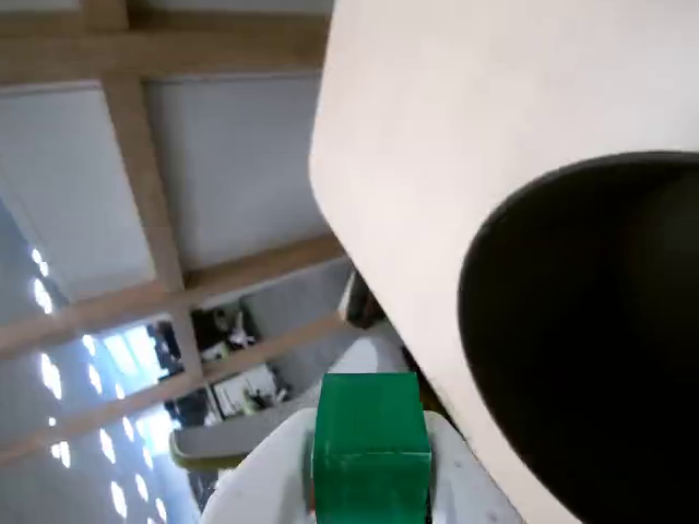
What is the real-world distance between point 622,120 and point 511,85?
0.066 metres

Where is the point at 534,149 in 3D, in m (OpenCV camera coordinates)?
(0.123, -0.079, 0.218)

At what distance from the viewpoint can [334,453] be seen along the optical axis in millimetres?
82

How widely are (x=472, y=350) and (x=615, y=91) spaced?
5.49 inches

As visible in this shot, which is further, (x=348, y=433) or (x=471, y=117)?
(x=471, y=117)

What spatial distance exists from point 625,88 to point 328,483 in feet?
0.692

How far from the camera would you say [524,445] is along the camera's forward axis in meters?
0.162

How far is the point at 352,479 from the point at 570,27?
8.99 inches

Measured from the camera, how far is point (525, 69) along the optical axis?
0.689 ft

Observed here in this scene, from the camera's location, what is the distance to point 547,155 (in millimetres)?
212

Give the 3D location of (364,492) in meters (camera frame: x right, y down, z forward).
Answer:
(0.010, 0.046, 0.085)

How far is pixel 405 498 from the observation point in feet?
0.281

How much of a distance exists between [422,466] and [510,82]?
0.227m

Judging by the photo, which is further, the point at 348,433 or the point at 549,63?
the point at 549,63

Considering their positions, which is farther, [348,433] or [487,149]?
[487,149]

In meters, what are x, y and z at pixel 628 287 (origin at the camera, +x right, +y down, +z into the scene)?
(0.150, 0.000, 0.184)

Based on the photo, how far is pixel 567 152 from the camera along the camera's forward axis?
203mm

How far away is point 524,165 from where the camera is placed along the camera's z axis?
226 mm

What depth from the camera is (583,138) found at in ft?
0.633

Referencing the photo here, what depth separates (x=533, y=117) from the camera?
21.4 centimetres
